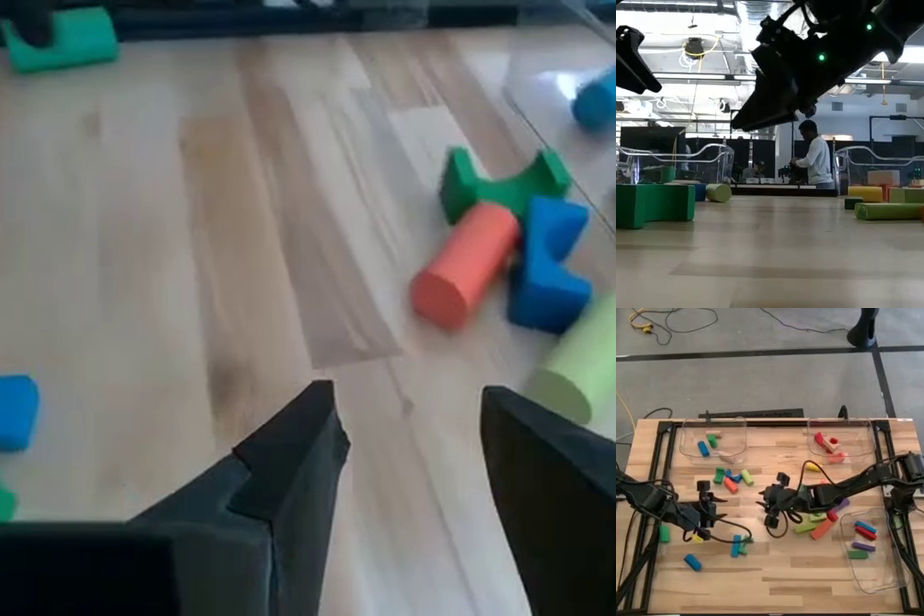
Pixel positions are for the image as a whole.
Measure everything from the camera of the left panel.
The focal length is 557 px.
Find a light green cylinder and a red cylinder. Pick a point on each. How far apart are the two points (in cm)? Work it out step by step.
Light green cylinder: pixel (594, 351), depth ≈ 22.4 cm
Red cylinder: pixel (465, 264), depth ≈ 24.6 cm
Offset across the image ≈ 6.1 cm
Depth offset = 24.6 − 22.4 = 2.2 cm
Distance = √(offset across the image² + depth offset²) = √(6.1² + 2.2²) = 6.5 cm
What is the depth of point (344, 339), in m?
0.249
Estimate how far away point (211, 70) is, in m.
0.374
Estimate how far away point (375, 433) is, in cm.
22.3
